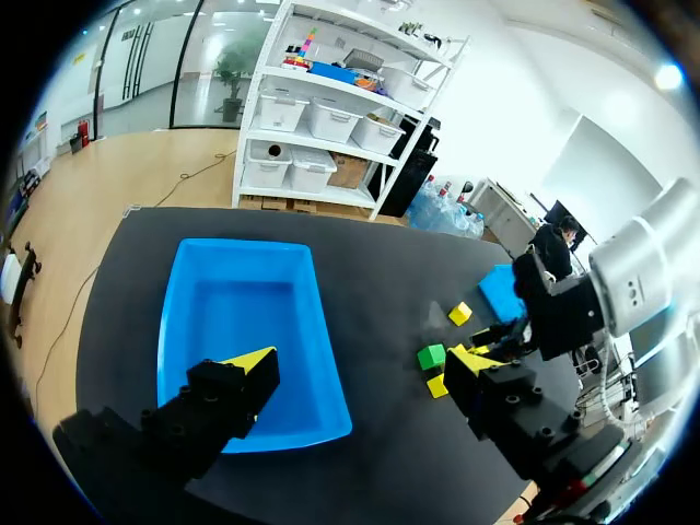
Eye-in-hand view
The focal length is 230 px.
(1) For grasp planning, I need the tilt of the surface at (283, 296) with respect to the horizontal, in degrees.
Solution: 1°
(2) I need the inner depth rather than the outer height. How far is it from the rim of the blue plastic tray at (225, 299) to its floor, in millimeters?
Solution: 67 mm
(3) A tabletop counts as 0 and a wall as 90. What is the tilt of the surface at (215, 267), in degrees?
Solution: 87°
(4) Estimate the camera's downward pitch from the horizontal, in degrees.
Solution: 42°
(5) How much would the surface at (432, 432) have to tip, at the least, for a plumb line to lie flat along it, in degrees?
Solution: 90°
